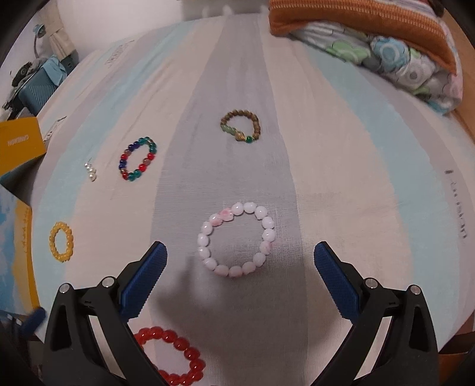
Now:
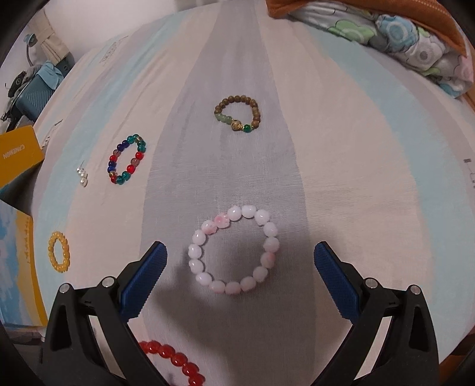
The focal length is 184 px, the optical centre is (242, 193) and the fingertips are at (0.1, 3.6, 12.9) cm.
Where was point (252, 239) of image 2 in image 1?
[252, 230]
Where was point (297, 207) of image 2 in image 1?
[290, 207]
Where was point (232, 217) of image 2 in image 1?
[235, 212]
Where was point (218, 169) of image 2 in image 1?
[224, 173]
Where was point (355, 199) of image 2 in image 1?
[341, 202]
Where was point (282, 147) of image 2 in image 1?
[279, 157]
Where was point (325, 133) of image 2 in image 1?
[316, 147]
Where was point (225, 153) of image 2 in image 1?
[230, 159]
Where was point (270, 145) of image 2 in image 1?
[268, 155]
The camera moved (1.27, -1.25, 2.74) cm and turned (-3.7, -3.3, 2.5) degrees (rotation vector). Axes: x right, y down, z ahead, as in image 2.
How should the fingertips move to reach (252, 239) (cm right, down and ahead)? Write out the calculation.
In image 1: (252, 230)
Lens distortion: small
With the camera's turn undone = (252, 230) rotated by (3.7, 3.3, -2.5) degrees = (264, 217)
Parallax in y = 217 - 239 = -22 px
Pixels from centre = 217 - 193 = 24 px
Depth = (focal length * move down - pixels from centre * move ahead) / parallax = (184 * (-1.25) - 24 * 2.74) / (-22) = (-230 - 65.76) / (-22) = -295.76 / (-22) = 13.4 cm
Right of the camera = (x - centre x) * depth / focal length = (252 - 242) * 13.4 / 184 = 0.7 cm
Down from the camera = (y - centre y) * depth / focal length = (239 - 193) * 13.4 / 184 = 3.4 cm
From the fingertips = (right, down, depth) - fingertips = (0.7, 3.4, 13.4) - (0.1, 3.6, 12.9) = (0.6, -0.2, 0.5) cm
Is that point where the fingertips would close? maybe
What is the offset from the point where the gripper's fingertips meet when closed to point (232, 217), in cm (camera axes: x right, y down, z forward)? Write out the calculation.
In image 1: (235, 212)
Lens distortion: small
With the camera's turn undone = (235, 212) rotated by (3.7, 3.3, -2.5) degrees = (246, 200)
Parallax in y = 200 - 217 = -17 px
Pixels from centre = 200 - 193 = 7 px
Depth = (focal length * move down - pixels from centre * move ahead) / parallax = (184 * (-1.25) - 7 * 2.74) / (-17) = (-230 - 19.18) / (-17) = -249.18 / (-17) = 14.7 cm
Right of the camera = (x - centre x) * depth / focal length = (232 - 242) * 14.7 / 184 = -0.8 cm
Down from the camera = (y - centre y) * depth / focal length = (217 - 193) * 14.7 / 184 = 1.9 cm
From the fingertips = (right, down, depth) - fingertips = (-0.8, 1.9, 14.7) - (0.1, 3.6, 12.9) = (-0.9, -1.7, 1.8) cm
Is that point where the fingertips would close? no
